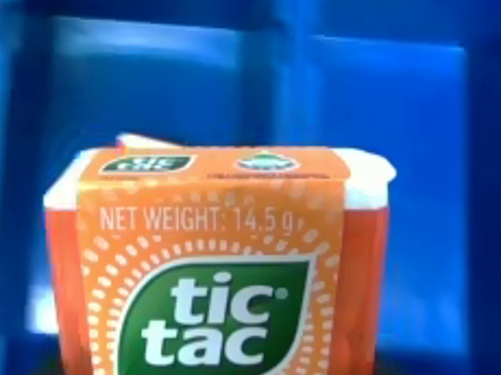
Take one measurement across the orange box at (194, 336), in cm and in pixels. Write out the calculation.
Actual size ≈ 3.5 cm
Edge pixels: (59, 336), (373, 336)
Size in pixels = 373 − 59 = 314 px
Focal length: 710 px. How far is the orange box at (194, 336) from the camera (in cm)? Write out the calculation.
Depth = focal length × actual size ÷ size in pixels = 710 × 3.5 ÷ 314 = 7.9 cm
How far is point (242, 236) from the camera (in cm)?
7.5
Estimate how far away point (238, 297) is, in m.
0.077
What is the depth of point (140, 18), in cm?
30.3
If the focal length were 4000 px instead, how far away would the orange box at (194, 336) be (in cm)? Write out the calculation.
Depth = focal length × actual size ÷ size in pixels = 4000 × 3.5 ÷ 314 = 44.6 cm
